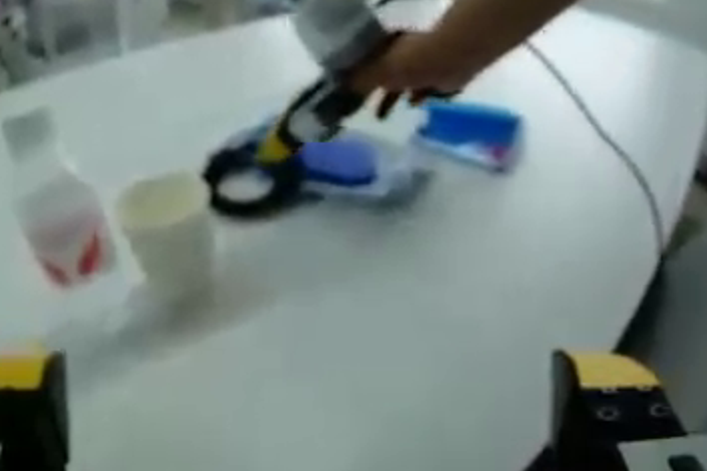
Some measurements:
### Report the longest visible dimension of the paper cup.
9.9 cm.

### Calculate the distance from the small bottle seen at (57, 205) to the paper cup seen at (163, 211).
8.5 cm.

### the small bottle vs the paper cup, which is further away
The paper cup.

